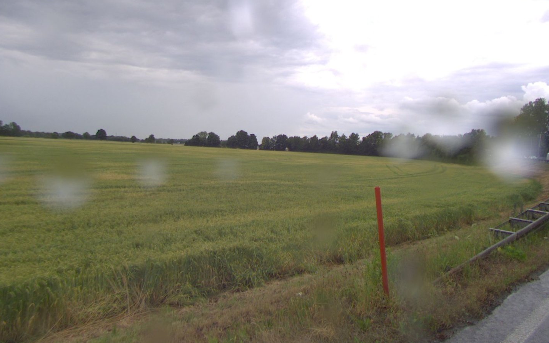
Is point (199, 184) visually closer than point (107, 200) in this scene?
No

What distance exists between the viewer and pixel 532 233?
283 inches

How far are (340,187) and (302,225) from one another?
14.2 metres

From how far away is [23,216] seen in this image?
34.8 feet

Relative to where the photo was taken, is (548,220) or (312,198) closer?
(548,220)

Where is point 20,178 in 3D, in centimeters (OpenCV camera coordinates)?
(-1456, 41, 2087)

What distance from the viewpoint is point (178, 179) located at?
999 inches

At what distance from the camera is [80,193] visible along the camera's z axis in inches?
645

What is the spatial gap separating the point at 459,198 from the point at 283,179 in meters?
13.0

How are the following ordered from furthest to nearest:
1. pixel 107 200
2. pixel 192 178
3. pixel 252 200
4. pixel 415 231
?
pixel 192 178, pixel 252 200, pixel 107 200, pixel 415 231

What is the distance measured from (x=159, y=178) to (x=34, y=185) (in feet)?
28.8

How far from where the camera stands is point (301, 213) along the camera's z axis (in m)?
14.1

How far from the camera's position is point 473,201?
64.9 feet

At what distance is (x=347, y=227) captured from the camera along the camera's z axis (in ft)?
34.5

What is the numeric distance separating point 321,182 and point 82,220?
877 inches

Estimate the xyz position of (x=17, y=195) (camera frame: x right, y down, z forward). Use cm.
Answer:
(-965, 90, 1370)

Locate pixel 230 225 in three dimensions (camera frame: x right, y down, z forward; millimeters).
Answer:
(-1270, 1507, 10939)

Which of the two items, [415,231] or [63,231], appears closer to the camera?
[63,231]

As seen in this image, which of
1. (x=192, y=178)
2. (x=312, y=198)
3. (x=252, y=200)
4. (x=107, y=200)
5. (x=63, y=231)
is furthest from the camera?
(x=192, y=178)

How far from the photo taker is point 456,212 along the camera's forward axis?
14.9 m

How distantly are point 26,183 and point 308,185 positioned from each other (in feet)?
54.4

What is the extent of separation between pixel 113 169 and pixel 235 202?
1942cm

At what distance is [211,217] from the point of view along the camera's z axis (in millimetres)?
12365
